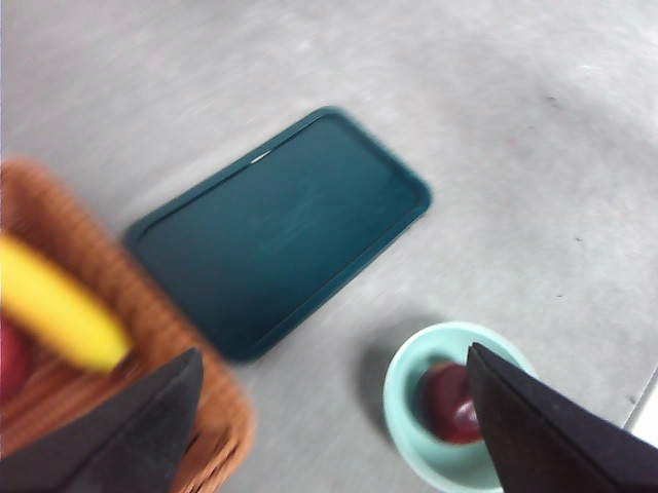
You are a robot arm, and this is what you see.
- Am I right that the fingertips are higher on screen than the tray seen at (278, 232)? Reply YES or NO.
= NO.
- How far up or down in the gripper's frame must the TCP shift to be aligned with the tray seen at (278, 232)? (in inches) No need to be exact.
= down by 3
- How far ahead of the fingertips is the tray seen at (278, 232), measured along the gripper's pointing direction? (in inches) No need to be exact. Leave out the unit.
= 12
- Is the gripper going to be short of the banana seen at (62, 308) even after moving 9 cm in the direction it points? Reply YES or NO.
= YES.
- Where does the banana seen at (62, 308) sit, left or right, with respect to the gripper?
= left
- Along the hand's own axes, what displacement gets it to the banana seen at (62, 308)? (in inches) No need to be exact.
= left by 8, down by 3 and forward by 7
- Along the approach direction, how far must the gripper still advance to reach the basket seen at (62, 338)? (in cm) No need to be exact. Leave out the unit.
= 17
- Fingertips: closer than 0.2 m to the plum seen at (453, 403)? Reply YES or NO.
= NO.
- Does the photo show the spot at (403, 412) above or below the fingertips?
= Below.
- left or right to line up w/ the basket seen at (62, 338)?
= left
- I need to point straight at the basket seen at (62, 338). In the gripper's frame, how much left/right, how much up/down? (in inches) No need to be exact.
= left by 7 and down by 4
